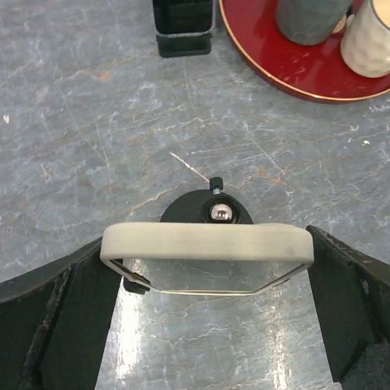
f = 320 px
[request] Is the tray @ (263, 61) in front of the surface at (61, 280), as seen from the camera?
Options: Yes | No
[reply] No
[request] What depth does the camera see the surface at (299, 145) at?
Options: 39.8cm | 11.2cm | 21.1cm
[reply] 39.8cm
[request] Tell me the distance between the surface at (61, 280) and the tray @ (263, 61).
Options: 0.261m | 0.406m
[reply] 0.406m
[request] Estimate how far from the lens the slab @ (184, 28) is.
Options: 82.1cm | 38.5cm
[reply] 38.5cm
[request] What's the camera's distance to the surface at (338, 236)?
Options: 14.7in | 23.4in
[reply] 14.7in
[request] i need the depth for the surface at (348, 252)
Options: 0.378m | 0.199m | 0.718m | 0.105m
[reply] 0.105m
